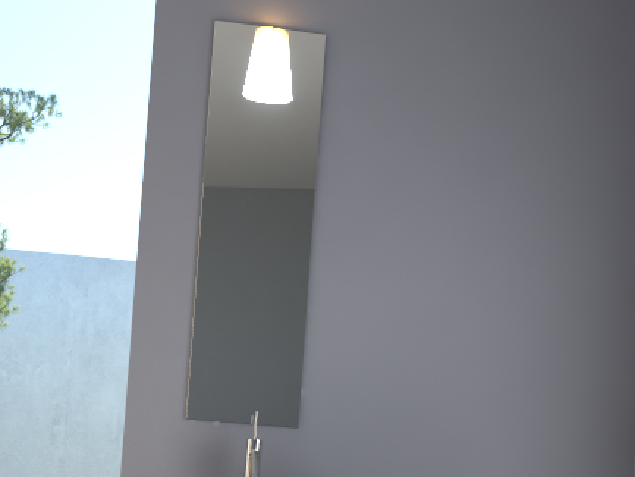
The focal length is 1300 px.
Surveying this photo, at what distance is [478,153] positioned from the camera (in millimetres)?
4350

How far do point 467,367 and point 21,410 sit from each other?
4.69 ft

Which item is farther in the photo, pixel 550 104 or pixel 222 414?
pixel 550 104

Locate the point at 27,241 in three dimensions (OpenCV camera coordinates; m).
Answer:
(-0.92, 0.02, 4.24)

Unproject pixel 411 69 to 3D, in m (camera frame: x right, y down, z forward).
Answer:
(0.31, -0.54, 4.37)

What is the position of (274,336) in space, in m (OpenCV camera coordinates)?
(-0.14, 0.31, 4.14)

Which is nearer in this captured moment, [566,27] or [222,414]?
[222,414]

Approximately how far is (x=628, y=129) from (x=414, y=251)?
852 millimetres

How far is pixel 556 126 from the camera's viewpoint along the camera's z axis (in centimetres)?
440

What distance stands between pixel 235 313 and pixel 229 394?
256 millimetres

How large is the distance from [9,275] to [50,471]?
63 cm

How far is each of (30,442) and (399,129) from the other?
1.55 meters

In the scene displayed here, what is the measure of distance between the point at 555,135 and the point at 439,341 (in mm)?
798

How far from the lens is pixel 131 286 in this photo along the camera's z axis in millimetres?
4248

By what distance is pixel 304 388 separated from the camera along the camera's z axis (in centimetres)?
413

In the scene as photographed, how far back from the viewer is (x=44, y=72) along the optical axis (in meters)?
4.35

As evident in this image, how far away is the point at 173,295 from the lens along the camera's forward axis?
163 inches

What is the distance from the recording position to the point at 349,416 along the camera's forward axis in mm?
4132

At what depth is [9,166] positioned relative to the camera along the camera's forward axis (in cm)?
428

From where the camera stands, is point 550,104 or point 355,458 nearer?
point 355,458

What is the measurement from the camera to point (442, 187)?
4314 millimetres
